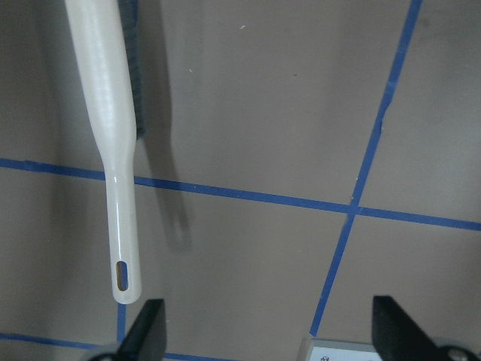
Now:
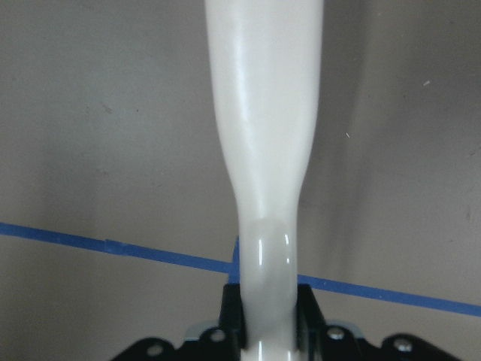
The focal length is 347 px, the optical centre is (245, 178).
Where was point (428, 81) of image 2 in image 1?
[241, 27]
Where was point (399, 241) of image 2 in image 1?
[242, 152]
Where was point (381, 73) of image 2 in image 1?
[205, 23]
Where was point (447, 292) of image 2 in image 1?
[285, 190]
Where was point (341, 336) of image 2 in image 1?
on the gripper
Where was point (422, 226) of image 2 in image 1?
[257, 140]
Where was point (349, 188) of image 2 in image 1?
[197, 113]
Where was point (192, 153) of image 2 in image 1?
[76, 90]
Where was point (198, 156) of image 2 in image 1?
[81, 93]
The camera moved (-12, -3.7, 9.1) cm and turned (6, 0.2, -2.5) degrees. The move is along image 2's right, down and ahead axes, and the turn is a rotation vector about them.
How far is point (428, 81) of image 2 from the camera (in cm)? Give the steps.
In image 1: (241, 27)
Lens distortion: small
Corrected for the turn = (241, 27) rotated by (-6, -0.2, 2.5) degrees = (246, 68)
Shift in x = 246 - 428 = -182 px
Pixels from centre = 246 - 245 = 1 px
Depth = (focal length * move right - pixels from centre * move ahead) / shift = (347 * (-12) - 1 * 9.1) / (-182) = (-4164 - 9.1) / (-182) = -4173.1 / (-182) = 22.9 cm
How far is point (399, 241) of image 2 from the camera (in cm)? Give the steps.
In image 1: (242, 152)
Lens distortion: small
Corrected for the turn = (242, 152) rotated by (-6, -0.2, 2.5) degrees = (241, 188)
Shift in x = 241 - 399 = -158 px
Pixels from centre = 241 - 245 = -4 px
Depth = (focal length * move right - pixels from centre * move ahead) / shift = (347 * (-12) - (-4) * 9.1) / (-158) = (-4164 - (-36.4)) / (-158) = -4127.6 / (-158) = 26.1 cm
